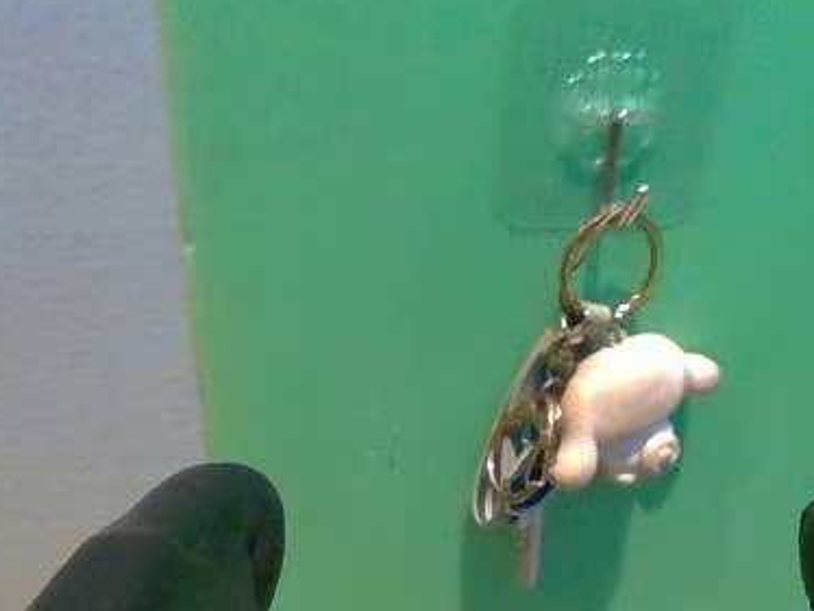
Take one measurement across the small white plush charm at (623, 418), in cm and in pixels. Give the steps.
Real size ≈ 3.8 cm
Edge pixels: (591, 482), (666, 337)
Size in pixels = √((666 - 591)² + (482 - 337)²) = 163 px
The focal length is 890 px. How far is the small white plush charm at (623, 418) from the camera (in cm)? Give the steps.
Depth = focal length × real size / size in pixels = 890 × 3.8 / 163 = 20.7 cm
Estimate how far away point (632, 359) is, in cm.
20.5
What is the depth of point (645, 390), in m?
0.20
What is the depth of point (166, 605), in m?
0.07
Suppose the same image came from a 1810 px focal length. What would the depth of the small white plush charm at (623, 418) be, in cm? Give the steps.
Depth = focal length × real size / size in pixels = 1810 × 3.8 / 163 = 42.2 cm
